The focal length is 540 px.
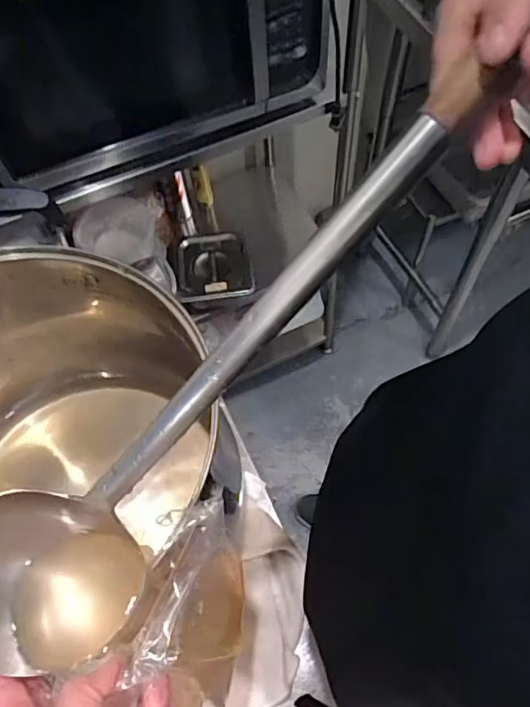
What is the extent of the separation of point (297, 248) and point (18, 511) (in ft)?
4.232

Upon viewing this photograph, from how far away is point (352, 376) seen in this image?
1.535 m

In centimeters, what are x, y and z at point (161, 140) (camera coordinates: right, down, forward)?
(-14.3, -29.9, 81.0)

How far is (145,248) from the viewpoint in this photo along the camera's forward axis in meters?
1.022

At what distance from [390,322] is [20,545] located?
4.614 feet

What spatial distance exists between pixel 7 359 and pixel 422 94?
1158 mm

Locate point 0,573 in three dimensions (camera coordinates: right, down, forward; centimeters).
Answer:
(-14.0, 11.8, 29.1)

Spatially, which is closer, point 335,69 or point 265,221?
point 335,69

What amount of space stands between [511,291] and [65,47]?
1.387 m

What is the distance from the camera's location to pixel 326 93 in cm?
86.6

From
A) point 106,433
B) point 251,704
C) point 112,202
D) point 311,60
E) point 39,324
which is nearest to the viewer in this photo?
point 251,704

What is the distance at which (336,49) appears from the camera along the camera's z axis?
815 mm

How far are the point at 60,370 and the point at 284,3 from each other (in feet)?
1.732

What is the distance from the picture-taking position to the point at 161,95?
2.477 feet

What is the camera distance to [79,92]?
72.5cm

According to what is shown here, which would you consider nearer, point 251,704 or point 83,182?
point 251,704

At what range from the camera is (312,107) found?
34.47 inches

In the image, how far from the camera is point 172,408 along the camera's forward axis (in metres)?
0.281

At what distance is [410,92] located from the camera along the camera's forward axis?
1.277 meters

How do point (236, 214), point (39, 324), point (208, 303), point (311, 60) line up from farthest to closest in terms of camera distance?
point (236, 214), point (208, 303), point (311, 60), point (39, 324)

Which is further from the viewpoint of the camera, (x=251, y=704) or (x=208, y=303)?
(x=208, y=303)

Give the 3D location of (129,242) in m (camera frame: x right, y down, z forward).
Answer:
(-0.241, -0.196, 1.025)

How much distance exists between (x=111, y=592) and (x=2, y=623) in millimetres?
56
